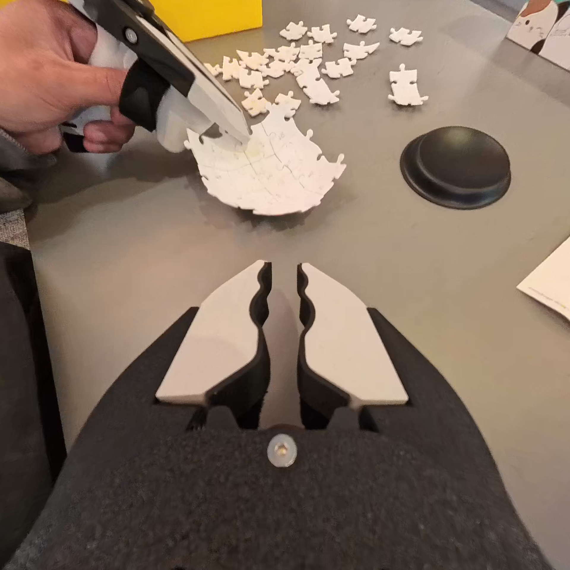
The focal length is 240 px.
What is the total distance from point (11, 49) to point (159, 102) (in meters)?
0.08

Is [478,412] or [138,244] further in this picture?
[138,244]

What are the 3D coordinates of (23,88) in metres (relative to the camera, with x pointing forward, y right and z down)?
(0.149, -0.163, -0.122)

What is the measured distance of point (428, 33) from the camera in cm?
29.1

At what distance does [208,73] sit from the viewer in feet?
0.65

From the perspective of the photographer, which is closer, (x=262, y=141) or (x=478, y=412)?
(x=478, y=412)

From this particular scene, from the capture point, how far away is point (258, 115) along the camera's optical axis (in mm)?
254

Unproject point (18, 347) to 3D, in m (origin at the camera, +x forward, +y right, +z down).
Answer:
(0.152, -0.169, 0.039)

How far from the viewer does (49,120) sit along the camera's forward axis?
16.4 cm

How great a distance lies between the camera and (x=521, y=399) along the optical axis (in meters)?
0.15

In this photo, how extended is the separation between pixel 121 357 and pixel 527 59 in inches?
19.48

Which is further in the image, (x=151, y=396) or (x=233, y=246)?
(x=233, y=246)

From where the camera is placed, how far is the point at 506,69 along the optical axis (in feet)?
0.85

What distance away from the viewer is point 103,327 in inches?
6.97

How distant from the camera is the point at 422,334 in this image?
0.16 m

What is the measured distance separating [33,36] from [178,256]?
0.16m

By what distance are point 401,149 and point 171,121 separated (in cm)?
20.3
